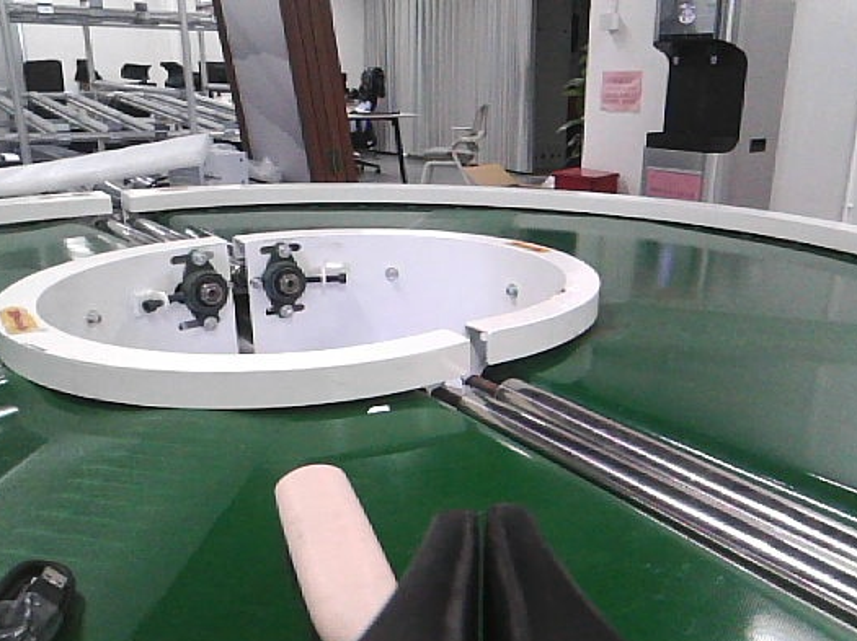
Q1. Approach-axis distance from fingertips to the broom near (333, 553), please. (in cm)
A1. 20.3 cm.

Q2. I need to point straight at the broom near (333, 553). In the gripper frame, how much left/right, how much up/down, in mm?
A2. 59 mm left, then 136 mm down.

